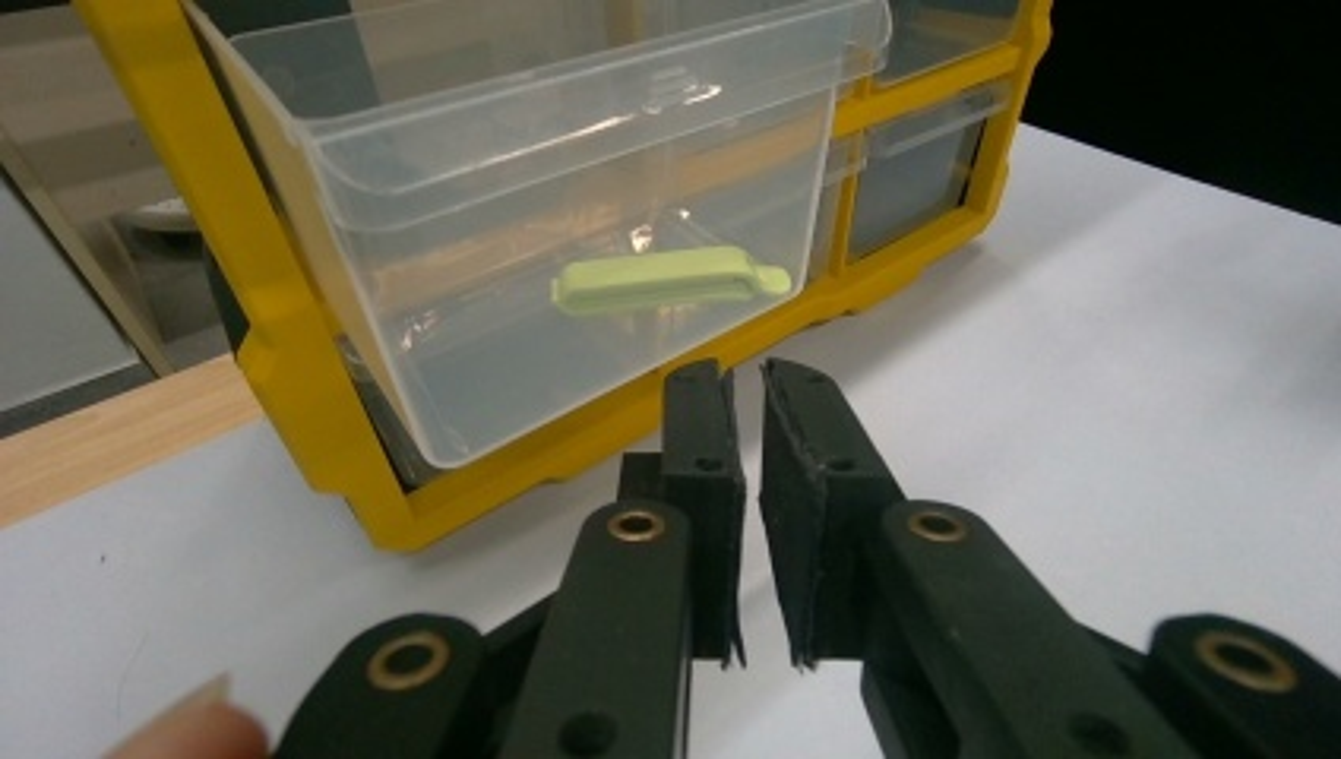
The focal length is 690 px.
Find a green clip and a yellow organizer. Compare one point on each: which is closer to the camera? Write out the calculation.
Green clip: at (700, 276), depth ~ 16.5 cm
Yellow organizer: at (928, 112), depth ~ 33.6 cm
Compare the depths: 16.5 < 33.6
Closer to the camera: green clip
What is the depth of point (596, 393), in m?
0.169
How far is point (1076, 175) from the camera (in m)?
0.500
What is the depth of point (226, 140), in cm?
16.1
